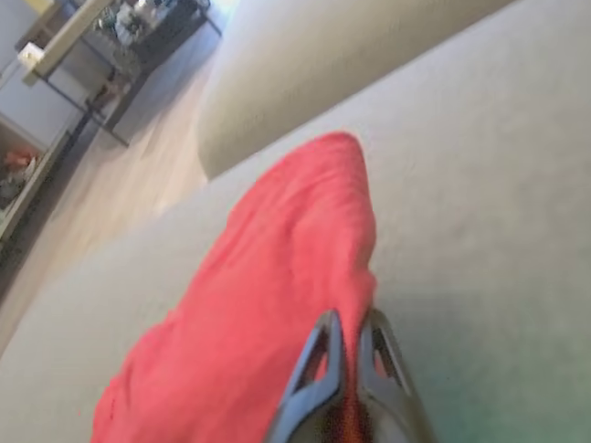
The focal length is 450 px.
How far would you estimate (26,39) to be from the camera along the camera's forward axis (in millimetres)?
2822

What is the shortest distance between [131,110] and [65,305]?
2314mm

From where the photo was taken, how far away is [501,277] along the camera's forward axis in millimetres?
162

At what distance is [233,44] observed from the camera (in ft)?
2.303

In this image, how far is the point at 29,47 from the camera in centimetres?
209.4

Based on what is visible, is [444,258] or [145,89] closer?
[444,258]

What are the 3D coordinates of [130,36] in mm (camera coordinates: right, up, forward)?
(-961, 1078, 2922)

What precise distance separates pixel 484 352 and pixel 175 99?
2.218 metres

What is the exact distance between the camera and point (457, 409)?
14.4cm

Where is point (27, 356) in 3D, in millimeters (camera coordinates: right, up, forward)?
(-264, -134, 456)

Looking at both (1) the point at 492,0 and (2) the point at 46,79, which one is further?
(2) the point at 46,79

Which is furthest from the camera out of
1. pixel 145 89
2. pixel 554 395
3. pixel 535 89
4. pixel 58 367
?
pixel 145 89

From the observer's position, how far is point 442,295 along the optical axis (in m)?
0.175

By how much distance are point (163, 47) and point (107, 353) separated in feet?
8.749

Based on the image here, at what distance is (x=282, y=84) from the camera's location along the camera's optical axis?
544mm

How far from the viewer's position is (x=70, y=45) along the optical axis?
6.632 ft

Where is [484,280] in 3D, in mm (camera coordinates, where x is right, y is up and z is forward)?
(73, -22, 166)

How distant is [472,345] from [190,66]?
240.5 cm

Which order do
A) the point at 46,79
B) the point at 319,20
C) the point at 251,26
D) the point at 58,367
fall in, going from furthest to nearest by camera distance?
the point at 46,79 > the point at 251,26 > the point at 319,20 > the point at 58,367

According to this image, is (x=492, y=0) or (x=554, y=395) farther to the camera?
(x=492, y=0)

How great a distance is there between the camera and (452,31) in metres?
0.451

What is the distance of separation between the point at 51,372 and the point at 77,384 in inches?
2.58

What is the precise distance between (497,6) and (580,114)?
299 millimetres
